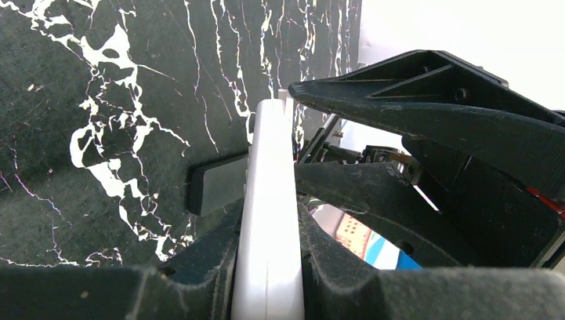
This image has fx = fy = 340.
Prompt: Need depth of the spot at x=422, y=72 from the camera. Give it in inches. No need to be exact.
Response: 7in

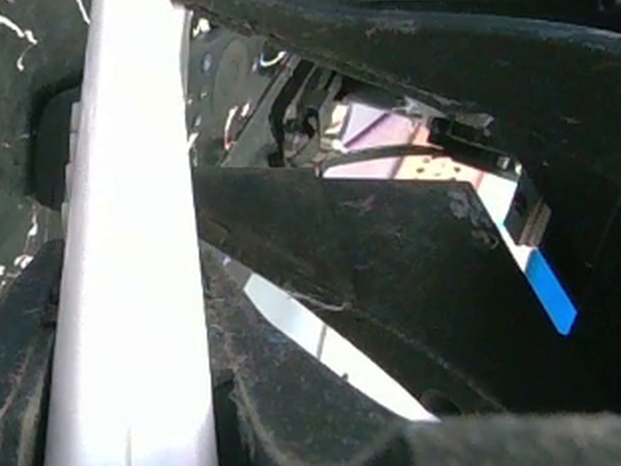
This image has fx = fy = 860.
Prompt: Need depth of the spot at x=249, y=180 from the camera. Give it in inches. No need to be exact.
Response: 8in

